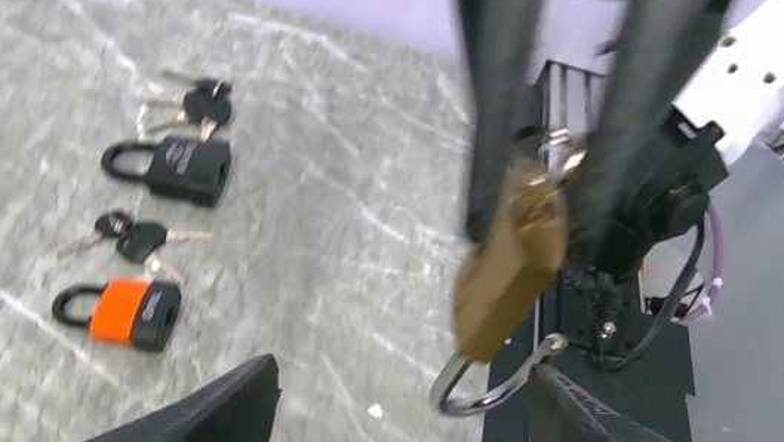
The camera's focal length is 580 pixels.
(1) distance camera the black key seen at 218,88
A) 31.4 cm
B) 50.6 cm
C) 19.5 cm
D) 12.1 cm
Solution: B) 50.6 cm
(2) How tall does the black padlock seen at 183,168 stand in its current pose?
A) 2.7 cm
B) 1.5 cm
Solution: A) 2.7 cm
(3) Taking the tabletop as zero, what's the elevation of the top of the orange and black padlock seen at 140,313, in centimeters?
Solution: 2.4 cm
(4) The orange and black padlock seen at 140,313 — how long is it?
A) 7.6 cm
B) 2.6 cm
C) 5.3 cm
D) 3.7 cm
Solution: A) 7.6 cm
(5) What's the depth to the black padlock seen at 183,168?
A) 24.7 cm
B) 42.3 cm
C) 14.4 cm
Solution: B) 42.3 cm
